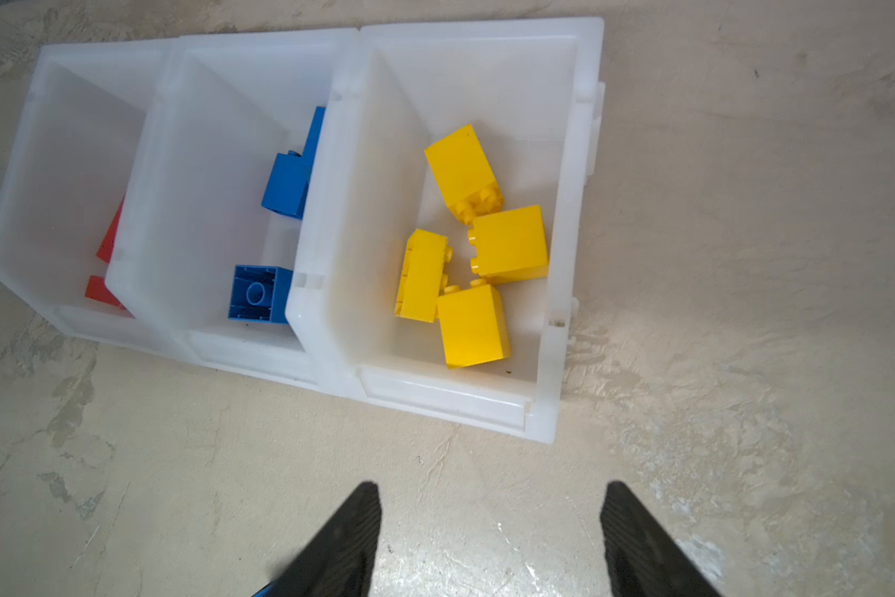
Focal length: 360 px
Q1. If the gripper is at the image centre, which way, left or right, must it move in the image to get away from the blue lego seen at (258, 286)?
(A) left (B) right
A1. (B)

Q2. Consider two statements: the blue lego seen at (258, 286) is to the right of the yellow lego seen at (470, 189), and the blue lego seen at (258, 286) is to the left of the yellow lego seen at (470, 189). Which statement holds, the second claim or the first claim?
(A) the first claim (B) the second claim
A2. (B)

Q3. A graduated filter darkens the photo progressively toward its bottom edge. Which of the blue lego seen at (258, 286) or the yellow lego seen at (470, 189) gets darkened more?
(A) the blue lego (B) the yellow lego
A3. (A)

